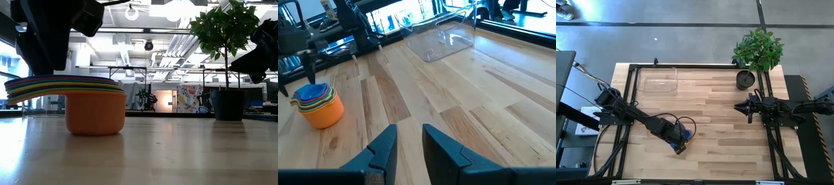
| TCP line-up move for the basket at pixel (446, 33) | 119 mm to the right / 55 mm up |
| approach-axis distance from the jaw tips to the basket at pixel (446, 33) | 385 mm |
